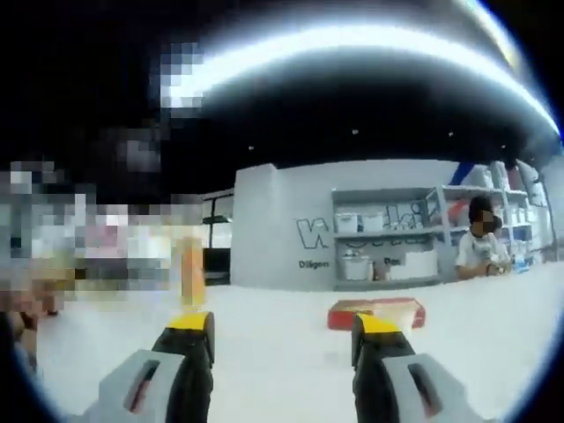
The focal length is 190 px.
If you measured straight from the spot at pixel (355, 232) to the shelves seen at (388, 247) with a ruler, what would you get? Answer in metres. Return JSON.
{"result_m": 0.90}

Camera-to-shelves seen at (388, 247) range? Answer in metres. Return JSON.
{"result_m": 2.64}

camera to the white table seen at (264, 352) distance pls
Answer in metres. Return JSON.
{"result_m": 0.27}

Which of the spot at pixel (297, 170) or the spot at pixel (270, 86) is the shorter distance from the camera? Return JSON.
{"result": "spot at pixel (270, 86)"}

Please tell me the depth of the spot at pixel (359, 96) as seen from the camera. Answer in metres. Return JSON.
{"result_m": 1.77}

